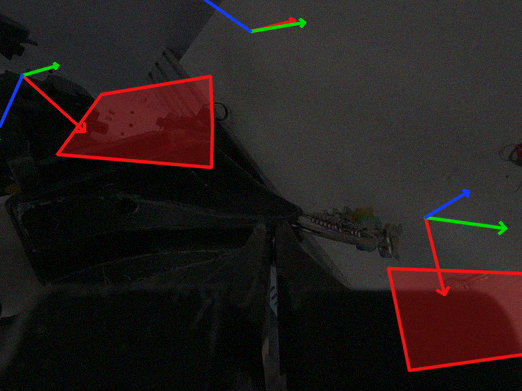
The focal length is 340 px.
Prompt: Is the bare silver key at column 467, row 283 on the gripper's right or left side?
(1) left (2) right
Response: 2

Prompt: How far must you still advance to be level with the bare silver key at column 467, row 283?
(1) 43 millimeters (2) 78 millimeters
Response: 2

